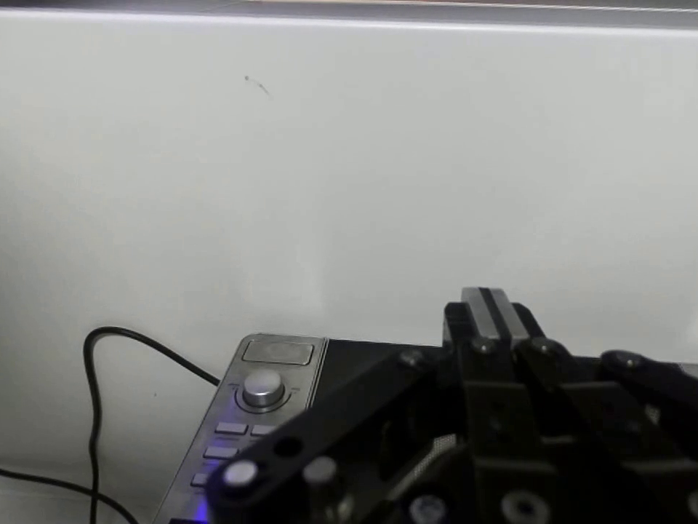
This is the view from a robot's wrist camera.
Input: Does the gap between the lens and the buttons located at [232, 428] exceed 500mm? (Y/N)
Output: N.
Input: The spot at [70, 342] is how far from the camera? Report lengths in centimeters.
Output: Estimated at 53.4cm.
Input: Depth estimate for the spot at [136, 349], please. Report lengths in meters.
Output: That's 0.528m.
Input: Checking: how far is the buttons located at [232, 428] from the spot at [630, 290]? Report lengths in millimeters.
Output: It's about 350mm.
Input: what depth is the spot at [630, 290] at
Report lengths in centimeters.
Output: The camera is 42.0cm from the spot at [630, 290].
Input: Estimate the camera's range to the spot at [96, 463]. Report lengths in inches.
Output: It's about 24.7in away.
